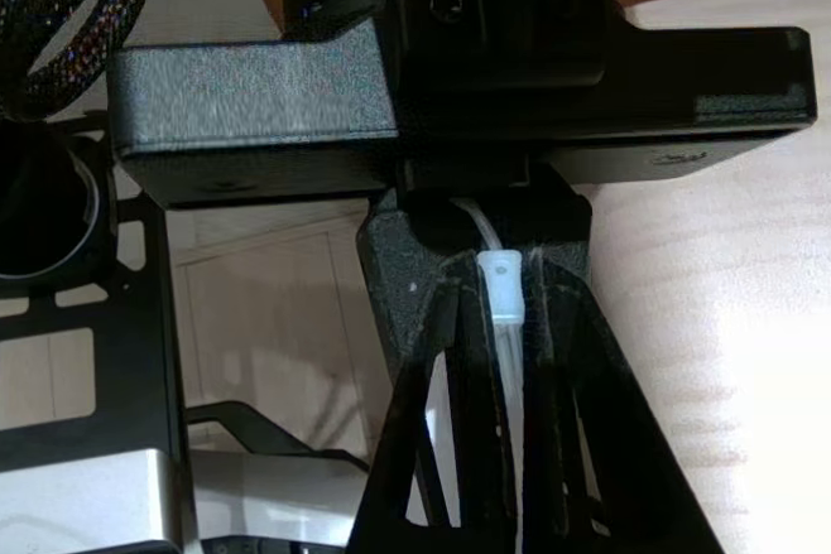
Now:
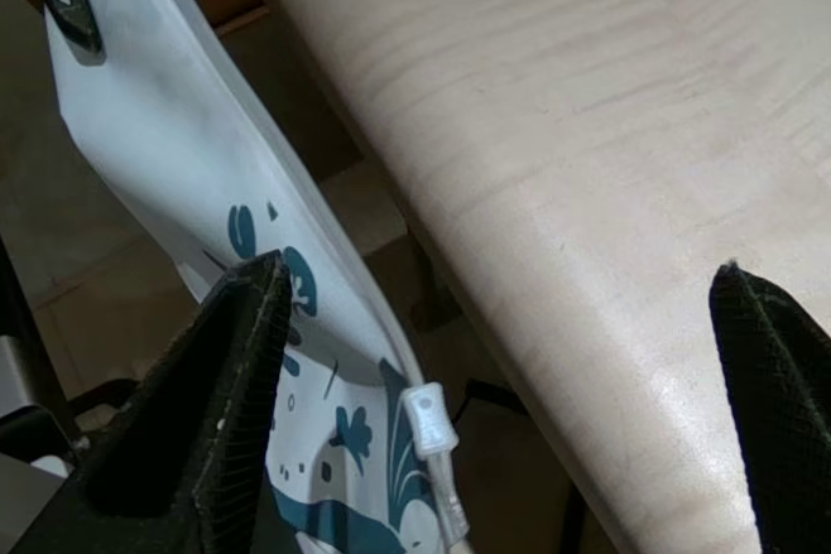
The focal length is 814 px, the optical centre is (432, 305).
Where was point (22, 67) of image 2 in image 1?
[224, 6]
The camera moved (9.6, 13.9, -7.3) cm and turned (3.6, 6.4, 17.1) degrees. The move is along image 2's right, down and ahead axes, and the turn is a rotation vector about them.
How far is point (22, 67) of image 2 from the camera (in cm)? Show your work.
Same point in image 1: (224, 6)
Lens distortion: small
With the camera's turn undone = (224, 6) rotated by (-3.6, -6.4, -17.1) degrees = (56, 140)
Parallax in y = 140 − 67 = 73 px
Pixels from centre = 140 − 305 = -165 px
Depth = (focal length × move down − pixels from centre × move ahead) / parallax = (814 × 13.9 − (-165) × (-7.3)) / 73 = (11314.6 − 1204.5) / 73 = 10110.1 / 73 = 138.5 cm
